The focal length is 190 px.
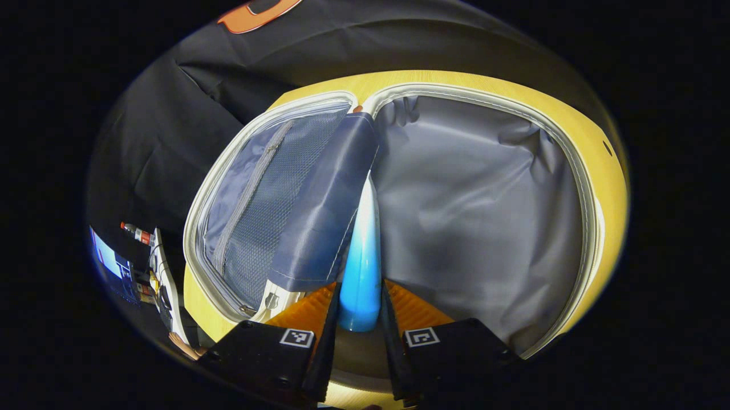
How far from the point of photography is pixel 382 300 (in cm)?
11.2

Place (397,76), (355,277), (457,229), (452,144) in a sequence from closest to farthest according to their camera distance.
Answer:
1. (355,277)
2. (457,229)
3. (452,144)
4. (397,76)

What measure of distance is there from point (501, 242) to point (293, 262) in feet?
0.56

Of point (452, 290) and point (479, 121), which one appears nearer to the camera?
point (452, 290)

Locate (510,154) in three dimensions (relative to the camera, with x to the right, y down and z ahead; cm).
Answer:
(17.0, -7.2, 15.1)

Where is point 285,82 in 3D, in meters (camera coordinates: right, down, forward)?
(-0.235, -0.433, 0.386)

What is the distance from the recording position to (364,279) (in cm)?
11.6

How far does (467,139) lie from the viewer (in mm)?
174

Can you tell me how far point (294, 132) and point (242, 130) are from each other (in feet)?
0.36

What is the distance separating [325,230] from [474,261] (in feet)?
0.41

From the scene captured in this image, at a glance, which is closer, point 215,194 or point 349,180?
point 349,180

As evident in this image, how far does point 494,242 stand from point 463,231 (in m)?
0.03

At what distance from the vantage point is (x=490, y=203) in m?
0.14

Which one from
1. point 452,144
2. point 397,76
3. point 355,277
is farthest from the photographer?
point 397,76

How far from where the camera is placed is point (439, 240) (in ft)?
0.48

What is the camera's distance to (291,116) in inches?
8.42

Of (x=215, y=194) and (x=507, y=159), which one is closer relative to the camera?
(x=507, y=159)

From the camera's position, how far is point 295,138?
7.76 inches

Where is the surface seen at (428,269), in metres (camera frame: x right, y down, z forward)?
(0.055, 0.058, 0.139)

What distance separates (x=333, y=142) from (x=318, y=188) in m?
0.05

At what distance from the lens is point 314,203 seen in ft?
0.40

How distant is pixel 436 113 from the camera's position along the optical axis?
0.17 m

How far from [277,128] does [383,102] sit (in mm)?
156
